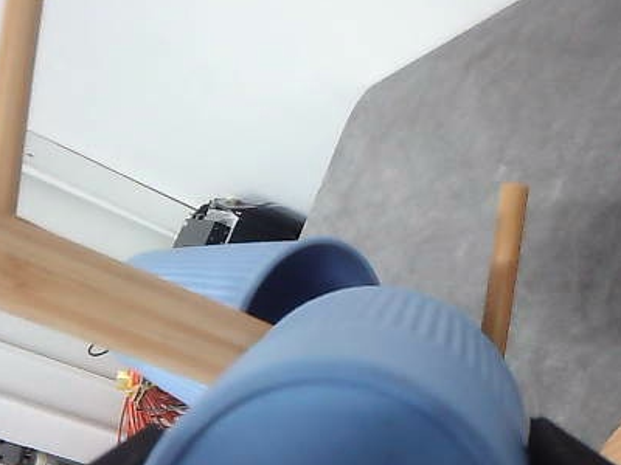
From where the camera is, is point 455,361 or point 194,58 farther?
point 194,58

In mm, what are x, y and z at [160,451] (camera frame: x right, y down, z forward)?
(-21, 31, 97)

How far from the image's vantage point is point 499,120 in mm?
612

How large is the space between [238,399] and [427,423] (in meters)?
0.03

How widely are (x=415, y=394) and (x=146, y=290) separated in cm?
12.3

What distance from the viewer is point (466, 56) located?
729 millimetres

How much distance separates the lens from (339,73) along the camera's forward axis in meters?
1.00

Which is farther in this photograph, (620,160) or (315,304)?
(620,160)

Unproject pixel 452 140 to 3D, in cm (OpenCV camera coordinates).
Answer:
(13.7, -8.9, 67.7)

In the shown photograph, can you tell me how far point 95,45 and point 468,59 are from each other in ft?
2.73

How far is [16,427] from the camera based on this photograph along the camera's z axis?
81.58 inches

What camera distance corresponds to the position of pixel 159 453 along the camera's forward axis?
9.7 centimetres

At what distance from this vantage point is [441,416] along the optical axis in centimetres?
8.9

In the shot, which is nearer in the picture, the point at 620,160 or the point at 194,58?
the point at 620,160

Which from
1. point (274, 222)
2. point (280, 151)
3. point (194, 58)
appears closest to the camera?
point (194, 58)

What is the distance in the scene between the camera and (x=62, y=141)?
206.8 cm

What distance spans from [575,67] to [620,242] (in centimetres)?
18.5

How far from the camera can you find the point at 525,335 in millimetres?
455

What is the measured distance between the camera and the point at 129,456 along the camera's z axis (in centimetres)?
11.0

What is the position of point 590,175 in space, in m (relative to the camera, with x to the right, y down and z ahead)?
(0.188, -0.038, 0.468)

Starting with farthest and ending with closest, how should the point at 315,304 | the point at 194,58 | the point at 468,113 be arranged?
1. the point at 194,58
2. the point at 468,113
3. the point at 315,304

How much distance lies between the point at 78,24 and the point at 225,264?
3.759 feet

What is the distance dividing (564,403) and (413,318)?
311mm
